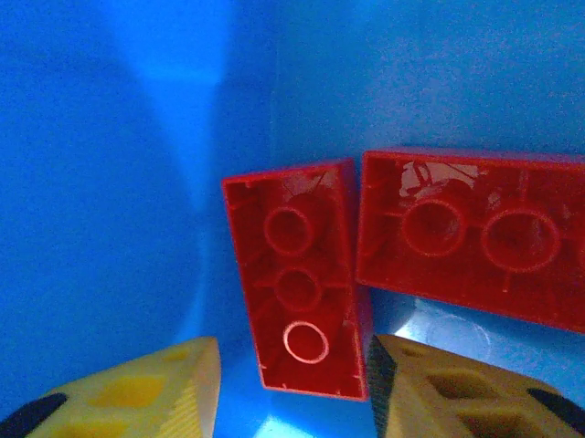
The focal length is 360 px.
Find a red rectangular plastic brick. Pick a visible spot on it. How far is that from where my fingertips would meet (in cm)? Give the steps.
Where the fingertips would meet: at (293, 355), depth ≈ 9.3 cm
Red rectangular plastic brick: at (293, 216), depth ≈ 10.2 cm
Forward = object depth - fingertip depth = 10.2 - 9.3 = 0.9 cm
Right of the fingertips ≈ 0.0 cm
Down from the fingertips ≈ -3.6 cm
Straight-line distance = √(forward² + right² + down²) = √(0.9² + 0.0² + (-3.6)²) = 3.7 cm
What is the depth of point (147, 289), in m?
0.087
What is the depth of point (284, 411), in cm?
14.6
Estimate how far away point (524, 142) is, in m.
0.084
